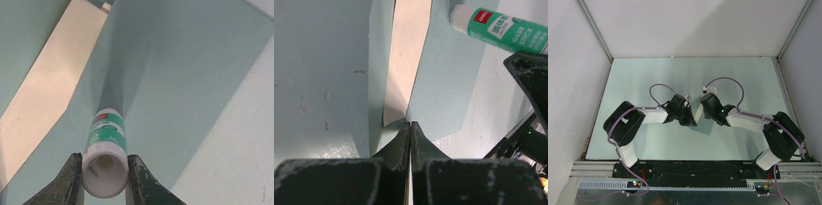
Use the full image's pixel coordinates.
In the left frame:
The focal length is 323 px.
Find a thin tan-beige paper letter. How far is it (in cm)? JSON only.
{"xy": [34, 102], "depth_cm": 19.3}
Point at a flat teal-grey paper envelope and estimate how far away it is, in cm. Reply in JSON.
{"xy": [184, 42], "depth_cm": 18.7}
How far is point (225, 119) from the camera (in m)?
0.19
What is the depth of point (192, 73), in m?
0.19
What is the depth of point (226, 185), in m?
0.19
